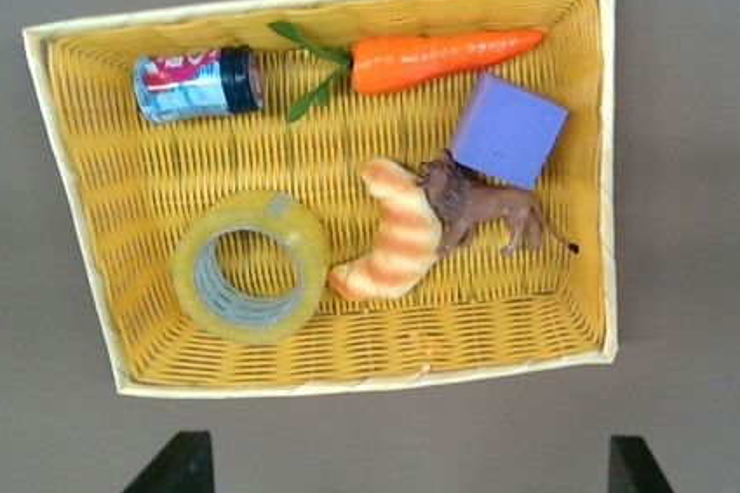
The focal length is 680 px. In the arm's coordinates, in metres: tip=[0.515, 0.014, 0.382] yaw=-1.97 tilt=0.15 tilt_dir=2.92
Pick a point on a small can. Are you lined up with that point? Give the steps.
Small can: pixel (216, 82)
Spot straight below the gripper: (429, 158)
Offset right in the picture ~ -0.145 m
Offset up in the picture ~ 0.063 m
Picture right, in the arm's axes = (cos(yaw), sin(yaw)) = (cos(-1.97), sin(-1.97)) = (-0.389, -0.921)
Picture up, in the arm's axes = (-sin(yaw), cos(yaw)) = (0.921, -0.389)
Move = offset right * picture right + offset up * picture up = -0.145 * (-0.389, -0.921) + 0.063 * (0.921, -0.389) = (0.114, 0.109) m
Target = tip + move = (0.515, 0.014) + (0.114, 0.109) = (0.629, 0.123) m
Distance to move = sqrt(0.114**2 + 0.109**2) = 0.158 m
Lined up (within 0.02 m)? 0.158 >= 0.02, so no
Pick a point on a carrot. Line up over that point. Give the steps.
Carrot: pixel (390, 63)
Spot straight below the gripper: (429, 158)
Offset right in the picture ~ -0.026 m
Offset up in the picture ~ 0.073 m
Picture right, in the arm's axes = (cos(yaw), sin(yaw)) = (cos(-1.97), sin(-1.97)) = (-0.389, -0.921)
Picture up, in the arm's axes = (-sin(yaw), cos(yaw)) = (0.921, -0.389)
Move = offset right * picture right + offset up * picture up = -0.026 * (-0.389, -0.921) + 0.073 * (0.921, -0.389) = (0.077, -0.004) m
Target = tip + move = (0.515, 0.014) + (0.077, -0.004) = (0.592, 0.010) m
Distance to move = sqrt(0.077**2 + (-0.004)**2) = 0.077 m
Lined up already (within 0.02 m)? 0.077 >= 0.02, so no
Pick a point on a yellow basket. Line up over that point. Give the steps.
Yellow basket: pixel (486, 316)
Spot straight below the gripper: (429, 158)
Offset right in the picture ~ 0.044 m
Offset up in the picture ~ -0.131 m
Picture right, in the arm's axes = (cos(yaw), sin(yaw)) = (cos(-1.97), sin(-1.97)) = (-0.389, -0.921)
Picture up, in the arm's axes = (-sin(yaw), cos(yaw)) = (0.921, -0.389)
Move = offset right * picture right + offset up * picture up = 0.044 * (-0.389, -0.921) + (-0.131) * (0.921, -0.389) = (-0.138, 0.010) m
Target = tip + move = (0.515, 0.014) + (-0.138, 0.010) = (0.377, 0.024) m
Distance to move = sqrt((-0.138)**2 + 0.010**2) = 0.138 m
Lined up already (within 0.02 m)? 0.138 >= 0.02, so no
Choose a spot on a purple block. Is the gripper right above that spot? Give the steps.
Purple block: pixel (505, 133)
Spot straight below the gripper: (429, 158)
Offset right in the picture ~ 0.053 m
Offset up in the picture ~ 0.026 m
Picture right, in the arm's axes = (cos(yaw), sin(yaw)) = (cos(-1.97), sin(-1.97)) = (-0.389, -0.921)
Picture up, in the arm's axes = (-sin(yaw), cos(yaw)) = (0.921, -0.389)
Move = offset right * picture right + offset up * picture up = 0.053 * (-0.389, -0.921) + 0.026 * (0.921, -0.389) = (0.003, -0.059) m
Target = tip + move = (0.515, 0.014) + (0.003, -0.059) = (0.518, -0.045) m
Distance to move = sqrt(0.003**2 + (-0.059)**2) = 0.059 m
Lined up (within 0.02 m)? 0.059 >= 0.02, so no
